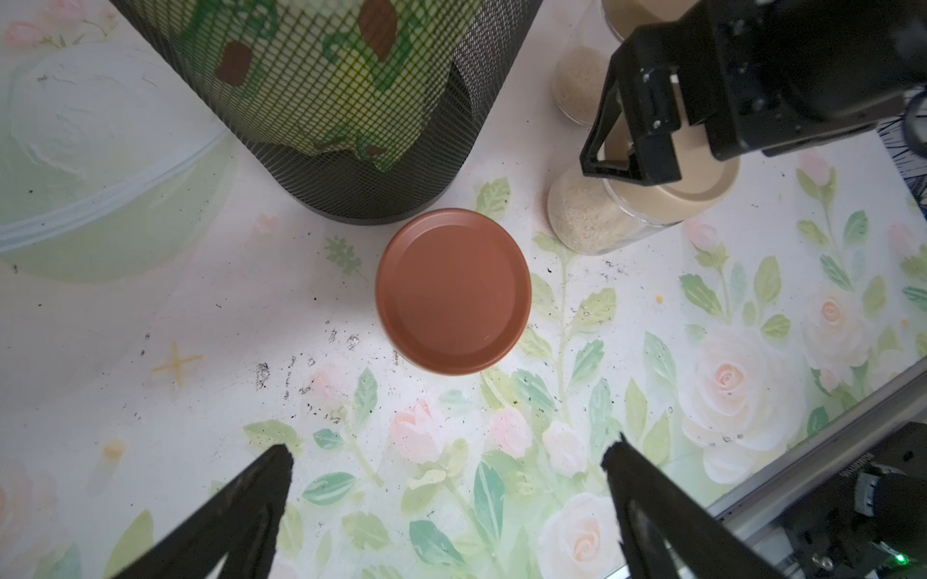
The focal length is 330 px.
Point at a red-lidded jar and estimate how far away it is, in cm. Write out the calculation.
Position in the image: (453, 290)
Opposite edges: (453, 208), (453, 376)
Size in pixels = 376 - 208 = 168 px
Physical size ~ 8.1 cm
Depth = focal length * physical size / size in pixels = 330 * 8.1 / 168 = 15.9 cm
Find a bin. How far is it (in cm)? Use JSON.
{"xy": [325, 186], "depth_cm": 22.4}
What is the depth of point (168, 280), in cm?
25.2
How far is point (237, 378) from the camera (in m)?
0.246
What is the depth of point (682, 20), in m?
0.149
